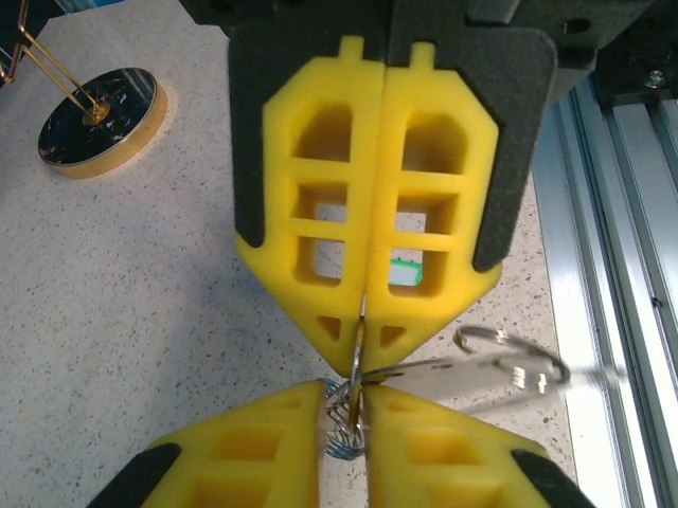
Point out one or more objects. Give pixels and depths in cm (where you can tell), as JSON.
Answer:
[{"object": "rail", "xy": [625, 265], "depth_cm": 25.9}, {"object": "keyring", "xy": [514, 370]}]

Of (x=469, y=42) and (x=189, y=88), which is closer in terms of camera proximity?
(x=469, y=42)

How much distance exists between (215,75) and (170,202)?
18.1 centimetres

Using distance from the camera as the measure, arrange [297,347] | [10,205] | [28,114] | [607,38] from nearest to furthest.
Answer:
1. [607,38]
2. [297,347]
3. [10,205]
4. [28,114]

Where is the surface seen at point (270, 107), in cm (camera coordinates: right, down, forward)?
(-1.1, -2.5, 6.9)

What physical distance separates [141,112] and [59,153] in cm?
10.2

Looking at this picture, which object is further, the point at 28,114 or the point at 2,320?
the point at 28,114

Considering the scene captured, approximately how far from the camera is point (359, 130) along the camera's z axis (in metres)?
0.068

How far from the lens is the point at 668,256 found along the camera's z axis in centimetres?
25.4

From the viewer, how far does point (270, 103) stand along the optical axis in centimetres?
6.9

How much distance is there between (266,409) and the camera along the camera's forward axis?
76 mm

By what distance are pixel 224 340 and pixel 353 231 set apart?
0.848ft

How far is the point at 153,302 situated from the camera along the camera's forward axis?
0.341 m

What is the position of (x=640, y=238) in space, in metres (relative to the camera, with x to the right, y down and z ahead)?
(0.196, -0.010, 0.265)

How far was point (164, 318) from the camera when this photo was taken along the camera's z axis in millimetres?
330

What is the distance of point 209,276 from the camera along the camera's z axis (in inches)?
13.35

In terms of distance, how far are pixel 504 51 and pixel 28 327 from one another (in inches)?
17.28

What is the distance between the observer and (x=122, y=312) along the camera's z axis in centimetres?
34.5
